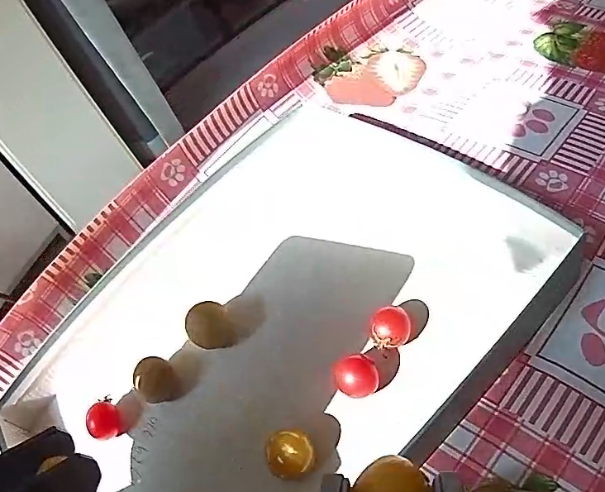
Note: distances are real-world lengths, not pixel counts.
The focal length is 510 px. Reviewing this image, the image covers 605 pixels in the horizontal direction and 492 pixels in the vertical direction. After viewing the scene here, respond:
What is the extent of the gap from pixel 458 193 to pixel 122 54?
1.27 m

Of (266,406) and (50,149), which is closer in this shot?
(266,406)

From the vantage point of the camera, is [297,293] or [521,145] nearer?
[297,293]

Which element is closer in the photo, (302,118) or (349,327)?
(349,327)

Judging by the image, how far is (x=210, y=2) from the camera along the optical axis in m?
1.79

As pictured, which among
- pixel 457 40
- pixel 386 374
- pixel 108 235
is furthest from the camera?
pixel 457 40

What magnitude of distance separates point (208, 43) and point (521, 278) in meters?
1.87

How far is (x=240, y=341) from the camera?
26.5 centimetres

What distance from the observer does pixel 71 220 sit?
139.2 centimetres

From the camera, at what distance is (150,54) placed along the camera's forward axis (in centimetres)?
171.5

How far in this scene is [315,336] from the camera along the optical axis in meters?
0.25

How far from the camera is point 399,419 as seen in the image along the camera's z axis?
0.21 metres

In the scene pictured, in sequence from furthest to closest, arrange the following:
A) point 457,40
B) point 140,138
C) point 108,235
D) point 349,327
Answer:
point 140,138, point 457,40, point 108,235, point 349,327

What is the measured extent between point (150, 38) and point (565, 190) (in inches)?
69.03

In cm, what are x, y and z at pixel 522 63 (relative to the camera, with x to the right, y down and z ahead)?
(16.2, -15.1, 35.5)

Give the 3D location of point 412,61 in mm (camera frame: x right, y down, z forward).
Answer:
(83, -155, 394)

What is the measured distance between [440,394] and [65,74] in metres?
1.32

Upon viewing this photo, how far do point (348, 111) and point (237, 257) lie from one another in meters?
0.15

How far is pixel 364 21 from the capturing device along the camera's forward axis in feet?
1.30

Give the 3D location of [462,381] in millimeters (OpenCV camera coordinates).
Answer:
(59, 49, 177)

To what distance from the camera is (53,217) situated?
1.43m

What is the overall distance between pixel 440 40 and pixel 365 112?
112mm

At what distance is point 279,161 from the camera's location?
1.095ft
